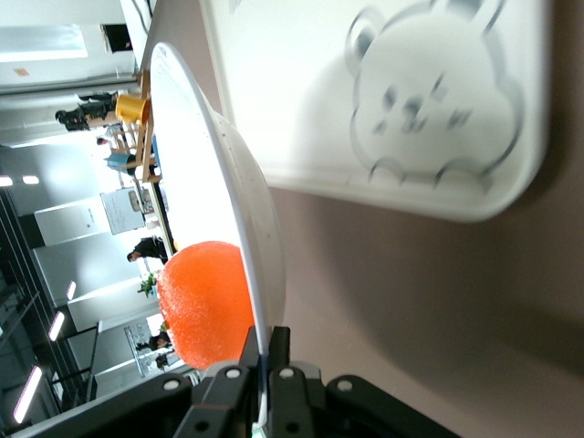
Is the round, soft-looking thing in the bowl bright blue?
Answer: No, it's orange.
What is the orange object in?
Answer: A white bowl
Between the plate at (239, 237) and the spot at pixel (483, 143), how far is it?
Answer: Around 11.7 cm
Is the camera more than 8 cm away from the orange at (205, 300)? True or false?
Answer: True
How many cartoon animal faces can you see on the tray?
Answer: One
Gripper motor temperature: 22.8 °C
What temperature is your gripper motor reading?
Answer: 22.8 °C
